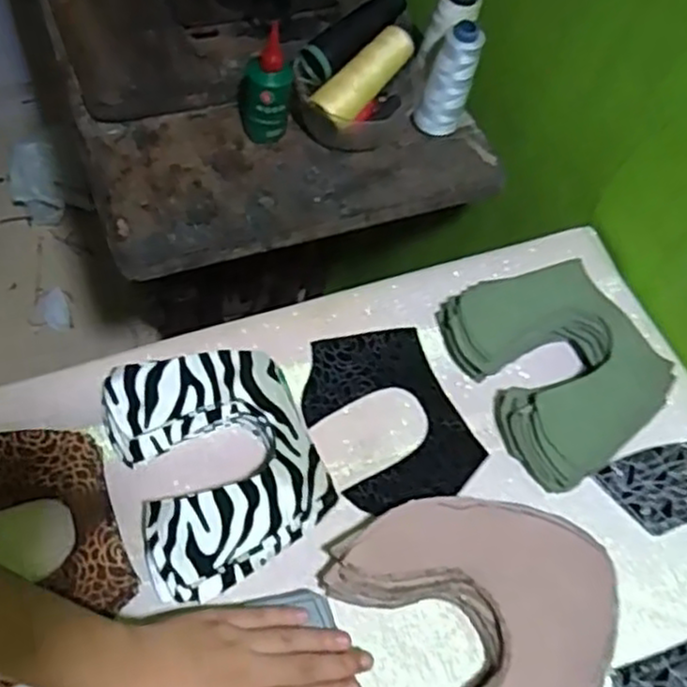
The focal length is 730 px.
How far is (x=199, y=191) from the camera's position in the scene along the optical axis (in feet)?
2.181

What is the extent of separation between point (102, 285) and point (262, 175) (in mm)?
830

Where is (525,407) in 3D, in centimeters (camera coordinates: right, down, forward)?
(13.6, 4.9, 57.2)

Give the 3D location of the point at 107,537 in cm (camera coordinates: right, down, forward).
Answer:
(-16.2, 13.2, 48.9)

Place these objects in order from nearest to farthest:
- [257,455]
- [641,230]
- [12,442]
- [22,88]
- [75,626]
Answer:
[75,626] < [12,442] < [257,455] < [641,230] < [22,88]

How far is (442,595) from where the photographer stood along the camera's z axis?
1.659 feet

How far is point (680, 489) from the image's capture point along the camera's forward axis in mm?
582

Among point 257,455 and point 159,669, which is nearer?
point 159,669

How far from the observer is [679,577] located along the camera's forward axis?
0.554 metres

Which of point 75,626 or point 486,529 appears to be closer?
point 75,626

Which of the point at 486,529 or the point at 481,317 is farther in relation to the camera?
the point at 481,317

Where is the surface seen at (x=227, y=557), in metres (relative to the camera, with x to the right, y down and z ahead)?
(-0.077, 0.140, 0.477)

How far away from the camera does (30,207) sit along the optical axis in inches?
56.28

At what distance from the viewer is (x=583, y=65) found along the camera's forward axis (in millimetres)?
649

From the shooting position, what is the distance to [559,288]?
23.91 inches

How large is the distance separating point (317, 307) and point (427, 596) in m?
0.241

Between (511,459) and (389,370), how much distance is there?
117mm

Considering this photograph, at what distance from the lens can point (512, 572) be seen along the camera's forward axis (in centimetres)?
50.7

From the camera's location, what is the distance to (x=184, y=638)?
428mm

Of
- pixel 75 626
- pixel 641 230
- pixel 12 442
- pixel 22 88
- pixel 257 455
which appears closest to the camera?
pixel 75 626

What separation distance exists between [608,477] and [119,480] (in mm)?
368

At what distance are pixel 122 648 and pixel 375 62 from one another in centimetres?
53.7

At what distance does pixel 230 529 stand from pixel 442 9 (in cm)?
50.4
